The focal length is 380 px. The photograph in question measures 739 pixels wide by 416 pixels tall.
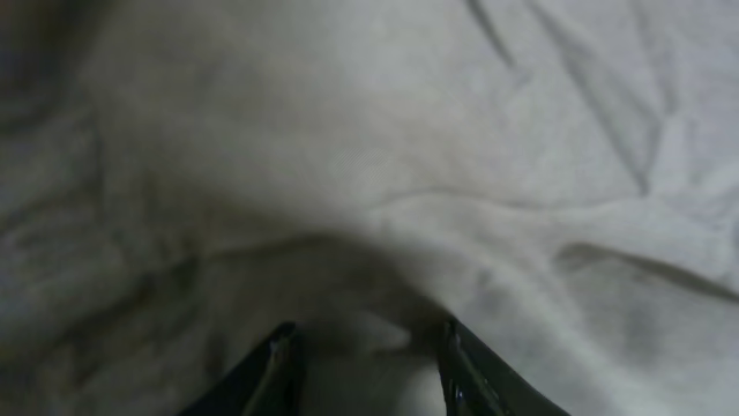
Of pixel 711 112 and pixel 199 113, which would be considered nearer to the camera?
pixel 199 113

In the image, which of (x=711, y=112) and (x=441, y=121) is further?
(x=711, y=112)

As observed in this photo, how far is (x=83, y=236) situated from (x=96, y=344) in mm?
27

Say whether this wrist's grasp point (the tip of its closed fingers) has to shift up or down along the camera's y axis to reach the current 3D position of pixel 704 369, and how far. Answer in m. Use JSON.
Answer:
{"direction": "down", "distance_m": 0.021}

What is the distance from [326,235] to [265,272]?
0.063ft

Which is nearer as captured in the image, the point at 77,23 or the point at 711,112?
the point at 77,23

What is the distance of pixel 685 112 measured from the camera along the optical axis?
15.6cm

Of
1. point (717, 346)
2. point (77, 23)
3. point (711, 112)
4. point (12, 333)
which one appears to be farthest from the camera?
point (711, 112)

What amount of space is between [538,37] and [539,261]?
0.292 ft

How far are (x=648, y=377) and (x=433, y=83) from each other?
119 mm

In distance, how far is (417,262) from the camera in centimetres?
11.0

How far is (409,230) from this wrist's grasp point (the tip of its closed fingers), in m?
0.034

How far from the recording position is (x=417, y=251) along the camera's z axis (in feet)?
0.363

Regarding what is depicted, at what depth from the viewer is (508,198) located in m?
0.125

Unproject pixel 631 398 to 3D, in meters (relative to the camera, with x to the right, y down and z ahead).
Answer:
(0.081, 0.059, 0.116)

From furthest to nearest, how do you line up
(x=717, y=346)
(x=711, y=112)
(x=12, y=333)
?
(x=711, y=112)
(x=717, y=346)
(x=12, y=333)

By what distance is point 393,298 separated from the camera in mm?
105

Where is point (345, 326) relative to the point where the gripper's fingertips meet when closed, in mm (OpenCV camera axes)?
(-6, -2, 5)

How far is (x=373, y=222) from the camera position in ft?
0.362

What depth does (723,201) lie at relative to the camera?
149 mm

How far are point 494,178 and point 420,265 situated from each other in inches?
1.62

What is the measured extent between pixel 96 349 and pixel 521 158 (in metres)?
0.135

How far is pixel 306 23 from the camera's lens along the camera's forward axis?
0.404 ft

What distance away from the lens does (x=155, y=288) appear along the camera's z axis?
9.4 cm

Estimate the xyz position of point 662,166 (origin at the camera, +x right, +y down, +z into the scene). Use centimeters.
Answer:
(11.3, -1.6, 14.5)

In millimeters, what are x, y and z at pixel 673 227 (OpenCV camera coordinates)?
(113, 7, 139)

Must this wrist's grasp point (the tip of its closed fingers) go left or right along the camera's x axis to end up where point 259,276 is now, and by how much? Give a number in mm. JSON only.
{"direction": "left", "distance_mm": 29}
